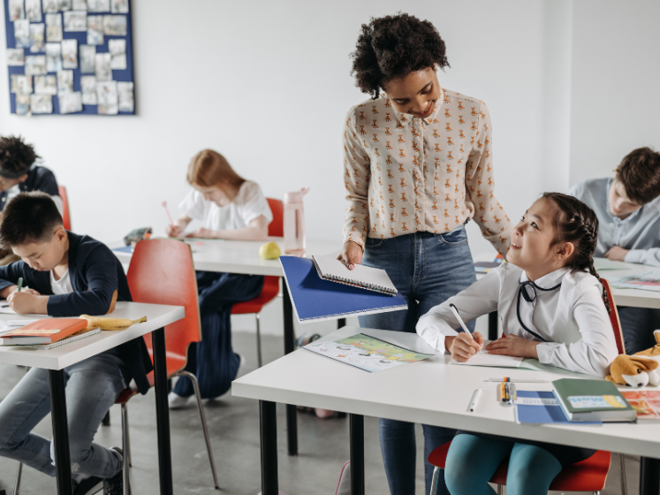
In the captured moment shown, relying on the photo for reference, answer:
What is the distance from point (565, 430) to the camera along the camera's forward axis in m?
1.09

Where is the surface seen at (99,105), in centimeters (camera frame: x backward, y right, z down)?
(-452, -160, -99)

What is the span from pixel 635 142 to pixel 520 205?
0.65 metres

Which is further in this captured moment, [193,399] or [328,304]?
[193,399]

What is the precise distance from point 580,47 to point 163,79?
2.61 m

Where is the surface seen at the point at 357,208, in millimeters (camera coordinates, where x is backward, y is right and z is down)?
(-1811, 77, -110)

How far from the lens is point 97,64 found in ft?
14.7

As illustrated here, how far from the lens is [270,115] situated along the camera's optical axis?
405 cm

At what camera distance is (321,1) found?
3.81 meters

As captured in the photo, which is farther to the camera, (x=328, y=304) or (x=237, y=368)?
(x=237, y=368)

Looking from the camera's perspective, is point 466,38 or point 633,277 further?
point 466,38

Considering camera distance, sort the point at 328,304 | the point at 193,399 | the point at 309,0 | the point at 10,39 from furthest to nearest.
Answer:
the point at 10,39
the point at 309,0
the point at 193,399
the point at 328,304

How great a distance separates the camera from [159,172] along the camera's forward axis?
4437mm

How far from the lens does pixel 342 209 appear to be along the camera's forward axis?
397cm

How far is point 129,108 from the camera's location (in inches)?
175

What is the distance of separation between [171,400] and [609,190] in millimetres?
2155

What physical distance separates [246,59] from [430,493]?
3139 millimetres

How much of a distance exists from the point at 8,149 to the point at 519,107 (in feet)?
9.03

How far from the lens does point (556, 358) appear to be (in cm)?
139

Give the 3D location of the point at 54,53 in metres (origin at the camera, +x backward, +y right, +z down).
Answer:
(-4.60, -1.95, -1.37)

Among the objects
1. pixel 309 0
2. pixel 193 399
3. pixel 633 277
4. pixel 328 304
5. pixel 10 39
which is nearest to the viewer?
pixel 328 304

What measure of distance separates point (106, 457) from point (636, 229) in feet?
7.01

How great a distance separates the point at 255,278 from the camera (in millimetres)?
3135
